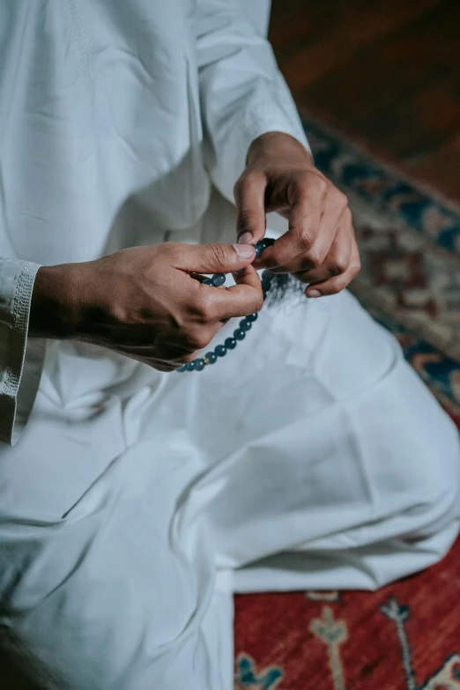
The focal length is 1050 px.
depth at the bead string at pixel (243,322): 74.5 cm
